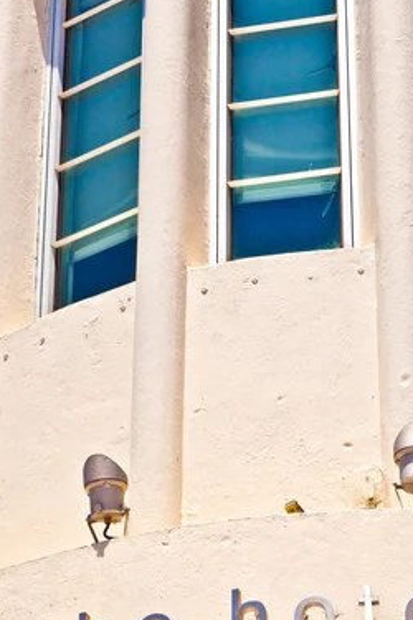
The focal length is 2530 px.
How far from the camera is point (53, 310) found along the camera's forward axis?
45.6 feet

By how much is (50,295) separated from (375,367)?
2.29 m

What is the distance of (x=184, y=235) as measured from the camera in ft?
42.9

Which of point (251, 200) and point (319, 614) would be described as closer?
point (319, 614)

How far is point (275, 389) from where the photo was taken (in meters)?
12.6

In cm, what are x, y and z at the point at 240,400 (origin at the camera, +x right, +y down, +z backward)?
(17, 45, -1258)

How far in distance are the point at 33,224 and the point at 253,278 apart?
5.92 feet

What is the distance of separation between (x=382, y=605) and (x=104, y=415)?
227cm

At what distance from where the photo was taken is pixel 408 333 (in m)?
12.4

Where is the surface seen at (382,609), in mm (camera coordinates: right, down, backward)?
(786, 1336, -11283)

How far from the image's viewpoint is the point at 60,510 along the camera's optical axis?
12950mm

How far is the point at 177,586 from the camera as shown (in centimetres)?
1165

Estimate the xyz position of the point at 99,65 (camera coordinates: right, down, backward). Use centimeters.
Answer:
(-60, -138, -1433)

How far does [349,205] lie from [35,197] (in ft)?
6.58

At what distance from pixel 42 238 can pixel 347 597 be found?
3615 mm

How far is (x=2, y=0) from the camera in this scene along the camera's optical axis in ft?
48.3

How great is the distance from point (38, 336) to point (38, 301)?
48 cm

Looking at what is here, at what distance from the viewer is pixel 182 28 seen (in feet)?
44.5

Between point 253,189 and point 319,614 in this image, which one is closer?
point 319,614

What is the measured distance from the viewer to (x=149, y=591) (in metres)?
11.7
